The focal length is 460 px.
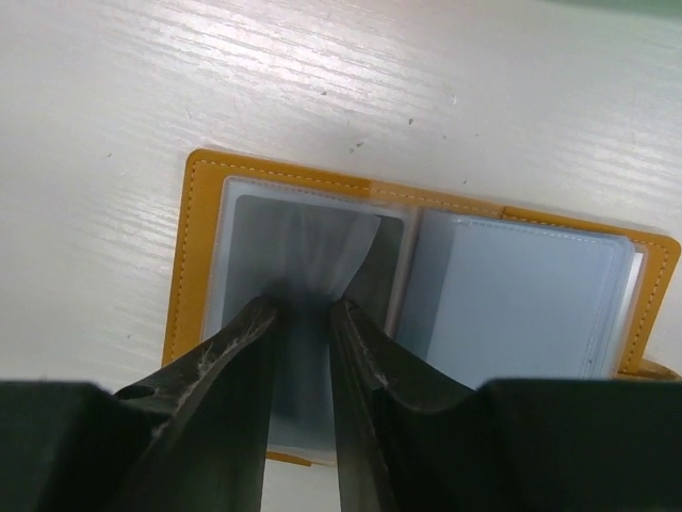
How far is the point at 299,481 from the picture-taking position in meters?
0.175

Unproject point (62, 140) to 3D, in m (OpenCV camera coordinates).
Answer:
(-0.090, -0.037, 0.142)

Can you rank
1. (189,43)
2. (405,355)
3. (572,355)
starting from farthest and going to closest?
(572,355)
(189,43)
(405,355)

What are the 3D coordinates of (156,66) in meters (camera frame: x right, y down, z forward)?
(-0.057, -0.059, 0.138)

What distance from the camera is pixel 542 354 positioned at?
0.510ft

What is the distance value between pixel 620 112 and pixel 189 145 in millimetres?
136

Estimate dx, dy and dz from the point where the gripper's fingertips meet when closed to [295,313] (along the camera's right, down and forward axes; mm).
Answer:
(-2, 1, 2)

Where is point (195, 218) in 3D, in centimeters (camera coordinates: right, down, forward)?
(-4.8, -1.2, 14.9)

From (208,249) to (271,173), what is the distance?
0.033 meters

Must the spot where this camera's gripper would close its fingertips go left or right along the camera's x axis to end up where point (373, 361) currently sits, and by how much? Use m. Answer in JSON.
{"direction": "right", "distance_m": 0.019}

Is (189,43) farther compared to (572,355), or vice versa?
(572,355)

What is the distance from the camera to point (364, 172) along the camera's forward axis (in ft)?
0.487

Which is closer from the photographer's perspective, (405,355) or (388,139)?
(405,355)

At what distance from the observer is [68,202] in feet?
0.481

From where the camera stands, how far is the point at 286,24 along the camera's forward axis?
5.40 inches

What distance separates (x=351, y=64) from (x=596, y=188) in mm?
88

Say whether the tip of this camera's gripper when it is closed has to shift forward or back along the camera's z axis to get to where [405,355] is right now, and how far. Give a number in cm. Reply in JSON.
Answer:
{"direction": "back", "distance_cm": 5.2}

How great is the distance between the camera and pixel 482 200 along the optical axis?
15.2 centimetres

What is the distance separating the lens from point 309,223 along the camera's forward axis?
0.477 ft

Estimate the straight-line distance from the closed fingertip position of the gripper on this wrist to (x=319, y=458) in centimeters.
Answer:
5.7

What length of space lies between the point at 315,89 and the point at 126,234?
7.9cm

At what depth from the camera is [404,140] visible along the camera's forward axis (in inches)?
5.77

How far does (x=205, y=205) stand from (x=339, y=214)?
1.73 inches

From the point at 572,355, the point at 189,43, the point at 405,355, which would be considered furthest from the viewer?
the point at 572,355

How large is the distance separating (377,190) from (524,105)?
52mm

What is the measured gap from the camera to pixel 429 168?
0.149 m

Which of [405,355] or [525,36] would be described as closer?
[405,355]
